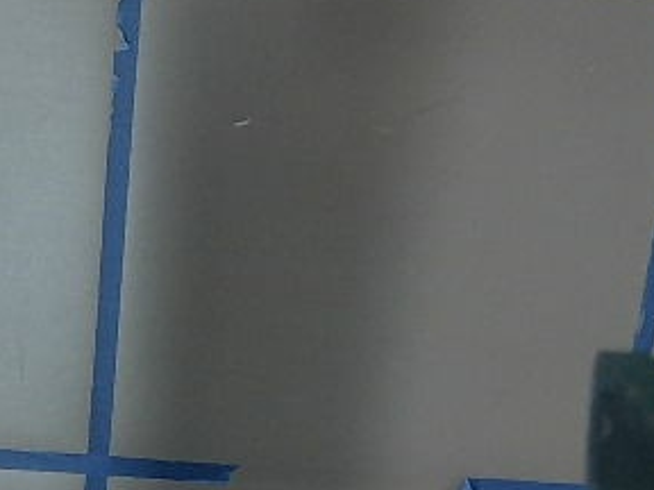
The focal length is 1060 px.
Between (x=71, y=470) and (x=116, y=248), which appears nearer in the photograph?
(x=116, y=248)

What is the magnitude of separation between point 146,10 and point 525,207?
0.182 m

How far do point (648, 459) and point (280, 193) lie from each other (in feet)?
1.072

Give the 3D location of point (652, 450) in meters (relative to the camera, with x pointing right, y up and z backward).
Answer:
(0.037, -0.024, -0.133)

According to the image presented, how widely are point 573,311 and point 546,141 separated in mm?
79

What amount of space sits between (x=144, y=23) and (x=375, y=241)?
0.447ft

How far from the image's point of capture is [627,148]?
46.7cm

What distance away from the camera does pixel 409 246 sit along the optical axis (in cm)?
46.9

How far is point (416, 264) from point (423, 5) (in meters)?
0.112

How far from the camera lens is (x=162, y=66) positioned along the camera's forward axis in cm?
42.8

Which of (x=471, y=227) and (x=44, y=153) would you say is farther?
(x=471, y=227)

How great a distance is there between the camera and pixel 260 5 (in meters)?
0.425

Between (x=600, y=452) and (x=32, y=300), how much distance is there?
1.126 feet

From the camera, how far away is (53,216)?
44.2 cm

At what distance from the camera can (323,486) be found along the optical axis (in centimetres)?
50.2

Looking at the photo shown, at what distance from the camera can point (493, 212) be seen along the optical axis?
468 millimetres

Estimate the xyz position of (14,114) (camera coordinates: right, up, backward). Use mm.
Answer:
(-128, 53, -425)

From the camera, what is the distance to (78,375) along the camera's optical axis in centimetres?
46.8

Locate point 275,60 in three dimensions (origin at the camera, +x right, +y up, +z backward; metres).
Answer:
(-0.021, 0.076, -0.434)

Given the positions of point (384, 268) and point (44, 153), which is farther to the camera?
point (384, 268)

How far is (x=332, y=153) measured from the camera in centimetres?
45.0
